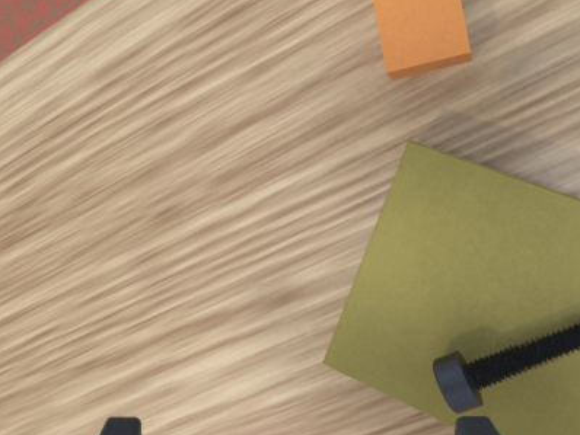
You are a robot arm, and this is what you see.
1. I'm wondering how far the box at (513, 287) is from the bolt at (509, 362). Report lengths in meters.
0.026
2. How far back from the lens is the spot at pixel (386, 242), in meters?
0.230
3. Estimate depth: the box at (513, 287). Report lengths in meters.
0.217
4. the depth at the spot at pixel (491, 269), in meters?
0.219
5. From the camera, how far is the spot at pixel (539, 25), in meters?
0.230
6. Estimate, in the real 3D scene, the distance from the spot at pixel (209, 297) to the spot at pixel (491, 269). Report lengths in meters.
0.121
